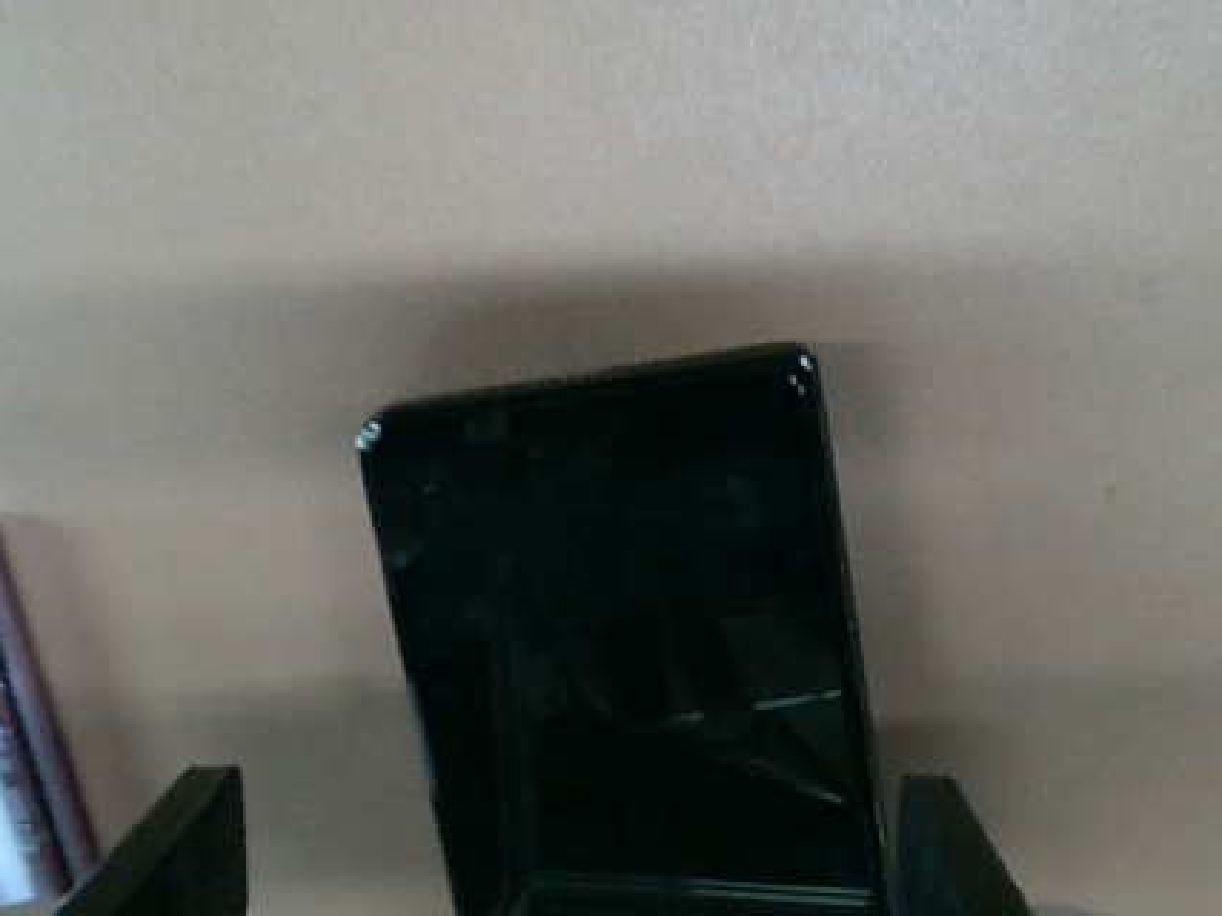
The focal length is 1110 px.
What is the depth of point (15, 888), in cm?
18.2
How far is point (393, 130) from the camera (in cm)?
17.0
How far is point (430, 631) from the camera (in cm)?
17.0
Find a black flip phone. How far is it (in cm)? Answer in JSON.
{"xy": [613, 551], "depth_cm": 16.4}
